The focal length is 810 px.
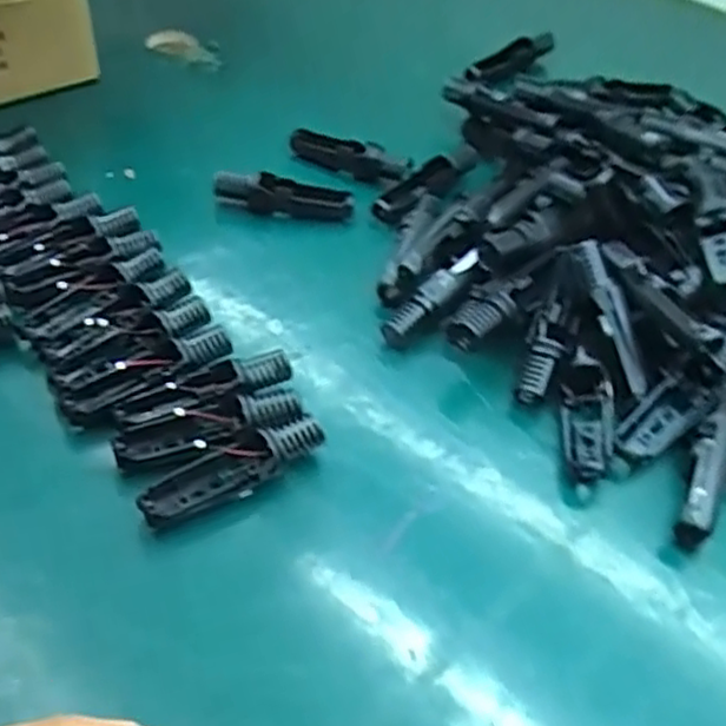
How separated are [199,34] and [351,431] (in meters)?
0.630

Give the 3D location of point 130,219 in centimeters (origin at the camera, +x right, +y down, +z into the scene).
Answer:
(-18.6, -11.3, 64.7)

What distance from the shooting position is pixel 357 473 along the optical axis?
1.680ft

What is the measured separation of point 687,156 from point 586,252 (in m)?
0.228

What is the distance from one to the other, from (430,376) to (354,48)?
2.343 feet

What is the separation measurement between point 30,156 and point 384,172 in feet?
1.041

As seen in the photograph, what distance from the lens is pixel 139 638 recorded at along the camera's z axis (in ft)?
1.404

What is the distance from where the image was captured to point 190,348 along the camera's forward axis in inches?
21.99

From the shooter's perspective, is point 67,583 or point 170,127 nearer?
point 67,583

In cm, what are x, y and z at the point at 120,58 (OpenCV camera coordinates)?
(-28.7, -35.6, 97.2)

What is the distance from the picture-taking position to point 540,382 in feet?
1.853

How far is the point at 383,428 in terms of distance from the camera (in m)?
0.540

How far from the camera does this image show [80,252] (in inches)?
24.61

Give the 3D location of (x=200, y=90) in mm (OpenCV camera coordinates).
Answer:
(-213, -353, 1078)

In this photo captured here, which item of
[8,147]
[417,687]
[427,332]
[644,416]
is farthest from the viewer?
[8,147]

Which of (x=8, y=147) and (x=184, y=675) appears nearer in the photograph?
(x=184, y=675)

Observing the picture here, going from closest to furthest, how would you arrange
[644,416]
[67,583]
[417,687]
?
[417,687] → [67,583] → [644,416]

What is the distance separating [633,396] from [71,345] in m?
0.390

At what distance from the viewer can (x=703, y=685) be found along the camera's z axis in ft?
1.394

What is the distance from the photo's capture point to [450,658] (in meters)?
0.421

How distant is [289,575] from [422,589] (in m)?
0.077

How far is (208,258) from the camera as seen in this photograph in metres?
0.677
